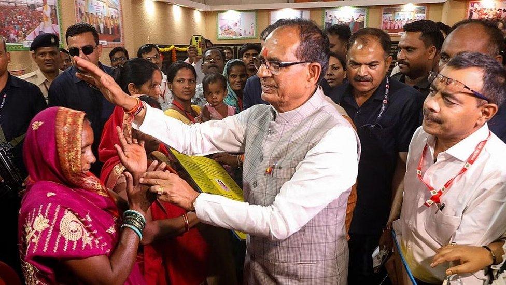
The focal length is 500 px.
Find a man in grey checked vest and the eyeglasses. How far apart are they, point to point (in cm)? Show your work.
Man in grey checked vest: at (272, 164), depth ≈ 162.9 cm
Eyeglasses: at (452, 85), depth ≈ 160.0 cm
Difference in the image plane ≈ 62.3 cm
Depth difference = 162.9 − 160.0 = 2.9 cm
Total distance = √(difference in the image plane² + depth difference²) = √(62.3² + 2.9²) = 62.4 cm
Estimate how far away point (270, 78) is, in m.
1.607
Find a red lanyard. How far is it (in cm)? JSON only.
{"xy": [450, 181], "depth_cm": 162.4}
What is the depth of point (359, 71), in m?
2.179
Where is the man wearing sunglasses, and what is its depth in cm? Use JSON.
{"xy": [79, 87], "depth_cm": 273.9}
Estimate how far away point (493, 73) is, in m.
1.593
